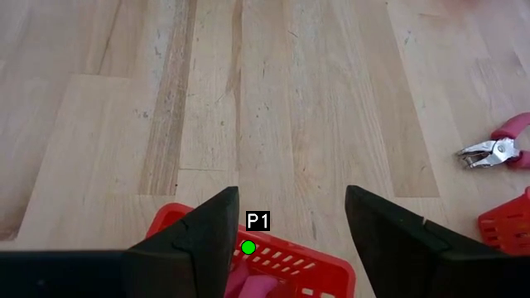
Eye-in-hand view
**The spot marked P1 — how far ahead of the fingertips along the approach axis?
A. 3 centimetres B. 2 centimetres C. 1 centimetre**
A.

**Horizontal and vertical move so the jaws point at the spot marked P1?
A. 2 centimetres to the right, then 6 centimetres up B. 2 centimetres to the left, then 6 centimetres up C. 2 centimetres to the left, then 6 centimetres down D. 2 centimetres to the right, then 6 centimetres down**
C.

